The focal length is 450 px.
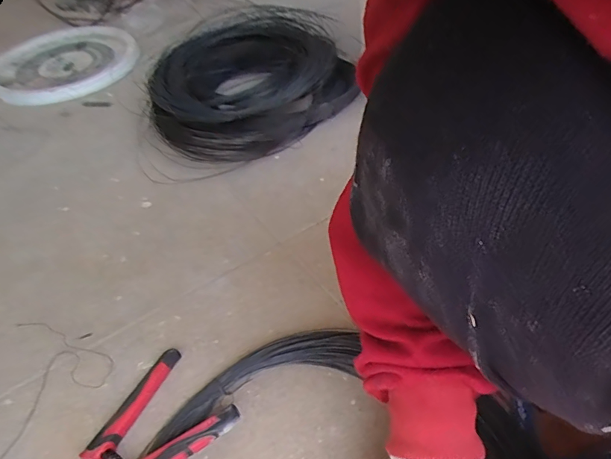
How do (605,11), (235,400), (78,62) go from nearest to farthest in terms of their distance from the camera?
1. (605,11)
2. (235,400)
3. (78,62)

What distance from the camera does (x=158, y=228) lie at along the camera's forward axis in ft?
2.024

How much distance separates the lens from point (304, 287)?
0.533 metres

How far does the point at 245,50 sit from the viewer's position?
78.9cm

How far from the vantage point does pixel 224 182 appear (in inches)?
25.83

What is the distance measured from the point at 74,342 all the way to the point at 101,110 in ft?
1.614

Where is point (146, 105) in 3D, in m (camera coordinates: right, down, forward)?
(-0.252, -0.197, 0.731)

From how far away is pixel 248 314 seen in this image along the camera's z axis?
51.1 centimetres

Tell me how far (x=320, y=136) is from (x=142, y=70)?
0.333m

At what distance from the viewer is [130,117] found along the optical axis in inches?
30.14

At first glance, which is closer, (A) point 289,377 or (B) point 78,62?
(A) point 289,377

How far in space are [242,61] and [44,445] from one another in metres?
0.628

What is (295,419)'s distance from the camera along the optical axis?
424 millimetres

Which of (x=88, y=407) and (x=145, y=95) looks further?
(x=145, y=95)

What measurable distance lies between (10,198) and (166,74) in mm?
322

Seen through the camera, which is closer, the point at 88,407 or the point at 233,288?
the point at 88,407

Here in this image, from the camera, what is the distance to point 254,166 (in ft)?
2.218

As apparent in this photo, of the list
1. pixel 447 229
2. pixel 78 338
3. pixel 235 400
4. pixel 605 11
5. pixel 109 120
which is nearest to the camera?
pixel 605 11

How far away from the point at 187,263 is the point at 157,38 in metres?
0.696

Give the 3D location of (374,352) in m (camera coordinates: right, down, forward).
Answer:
(0.047, 0.084, 0.304)

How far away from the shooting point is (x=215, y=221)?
2.048ft

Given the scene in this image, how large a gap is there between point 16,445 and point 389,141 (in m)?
0.473

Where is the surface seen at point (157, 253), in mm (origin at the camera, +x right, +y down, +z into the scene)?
(-191, 31, 589)
